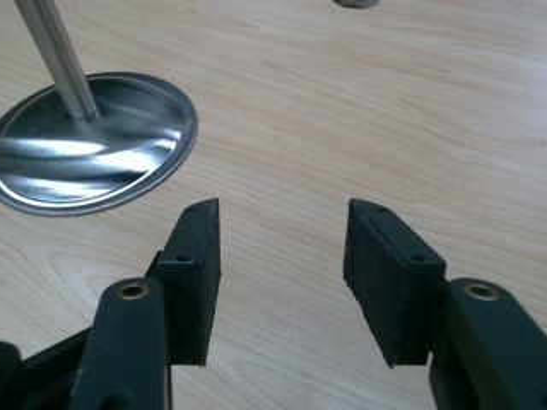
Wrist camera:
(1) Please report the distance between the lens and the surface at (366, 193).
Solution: around 22.9 centimeters
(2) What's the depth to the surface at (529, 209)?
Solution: around 22.5 centimeters
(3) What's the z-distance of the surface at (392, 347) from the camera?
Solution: around 8.0 centimeters
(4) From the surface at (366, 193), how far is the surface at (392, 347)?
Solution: around 15.6 centimeters
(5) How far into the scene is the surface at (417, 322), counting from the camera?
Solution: around 7.7 centimeters
